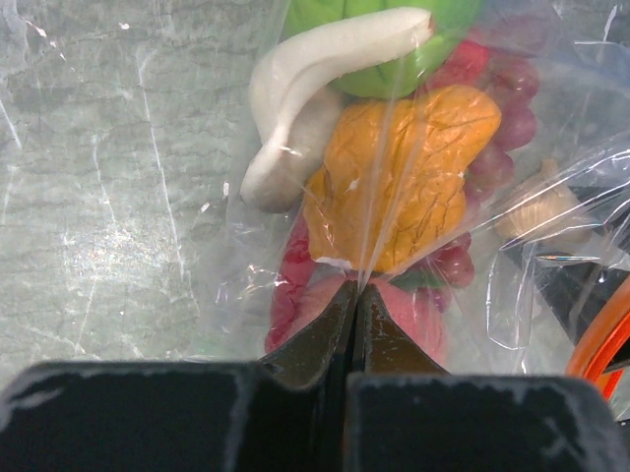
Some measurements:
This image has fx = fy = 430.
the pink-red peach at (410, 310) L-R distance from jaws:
19 millimetres right
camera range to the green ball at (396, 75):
140 millimetres
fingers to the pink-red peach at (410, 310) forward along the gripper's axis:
6 millimetres
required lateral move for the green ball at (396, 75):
right
